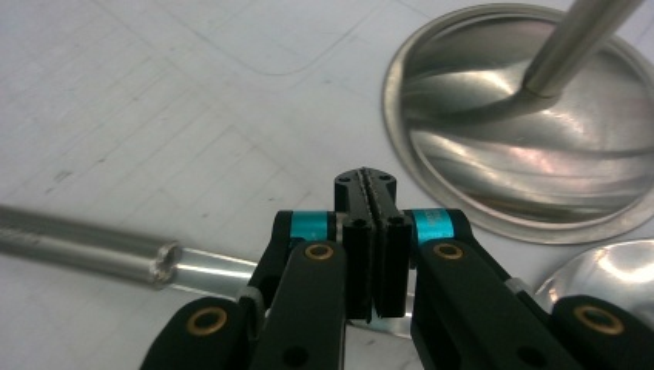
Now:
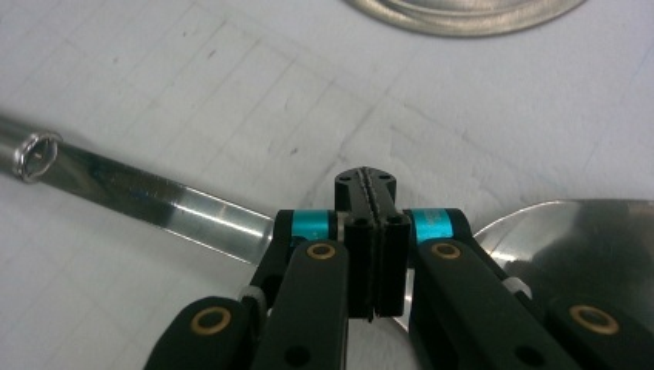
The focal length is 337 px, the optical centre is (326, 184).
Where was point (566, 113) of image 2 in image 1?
hidden
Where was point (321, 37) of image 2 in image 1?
hidden
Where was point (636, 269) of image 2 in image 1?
out of view
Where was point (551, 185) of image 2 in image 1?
out of view
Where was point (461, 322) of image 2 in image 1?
on the gripper
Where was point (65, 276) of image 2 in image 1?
out of view
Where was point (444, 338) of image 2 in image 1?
on the gripper
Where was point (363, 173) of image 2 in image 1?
on the gripper
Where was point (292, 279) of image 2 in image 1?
on the gripper
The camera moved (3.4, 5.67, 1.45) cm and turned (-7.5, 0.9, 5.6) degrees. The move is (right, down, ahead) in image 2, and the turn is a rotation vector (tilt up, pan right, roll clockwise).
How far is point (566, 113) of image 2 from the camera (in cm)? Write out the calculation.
Same point in image 1: hidden, so can't triangulate
Depth by eye ≈ 12.3 cm
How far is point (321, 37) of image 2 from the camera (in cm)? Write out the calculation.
Same point in image 1: hidden, so can't triangulate
Depth by eye ≈ 14.1 cm
